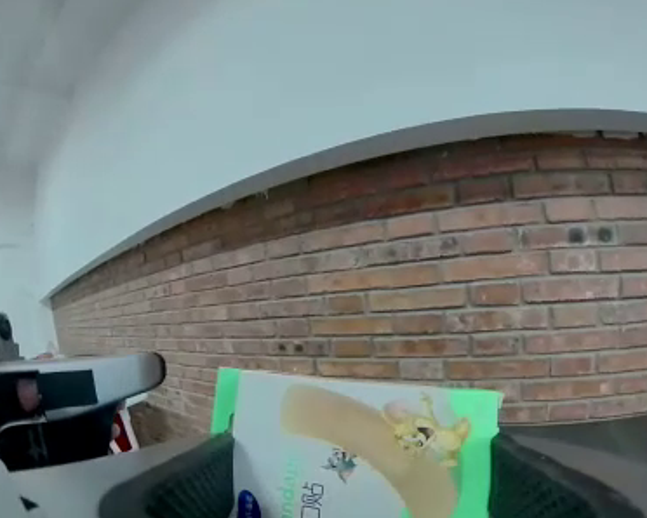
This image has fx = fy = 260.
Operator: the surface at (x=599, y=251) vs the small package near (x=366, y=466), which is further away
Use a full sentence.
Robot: Seen from the camera, of the surface at (x=599, y=251) and the small package near (x=366, y=466) the further one is the surface at (x=599, y=251).
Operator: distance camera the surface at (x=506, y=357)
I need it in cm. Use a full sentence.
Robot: The camera sees the surface at (x=506, y=357) at a depth of 47.0 centimetres.
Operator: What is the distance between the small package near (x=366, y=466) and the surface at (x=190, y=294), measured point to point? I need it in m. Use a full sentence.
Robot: The distance from the small package near (x=366, y=466) to the surface at (x=190, y=294) is 1.041 metres.
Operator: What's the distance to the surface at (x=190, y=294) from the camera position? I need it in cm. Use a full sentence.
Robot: The range from the camera to the surface at (x=190, y=294) is 96.2 centimetres.
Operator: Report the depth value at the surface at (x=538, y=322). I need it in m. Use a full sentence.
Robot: The camera is separated from the surface at (x=538, y=322) by 0.444 metres.
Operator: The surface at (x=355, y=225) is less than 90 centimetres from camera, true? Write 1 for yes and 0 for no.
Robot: 1
